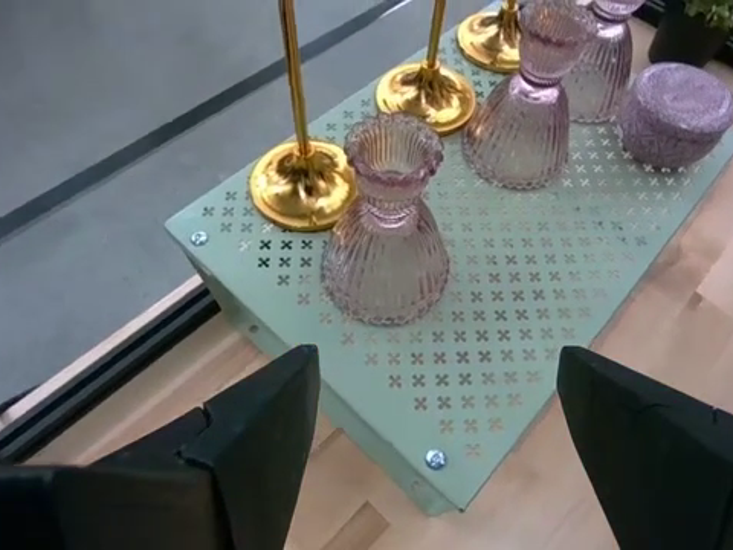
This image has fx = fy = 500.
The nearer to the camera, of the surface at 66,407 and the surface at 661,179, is the surface at 661,179.
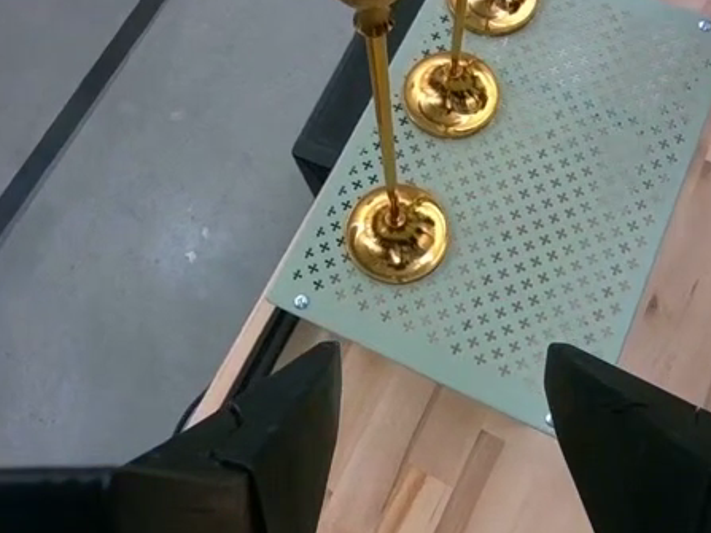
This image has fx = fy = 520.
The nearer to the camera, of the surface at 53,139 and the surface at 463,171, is the surface at 463,171.
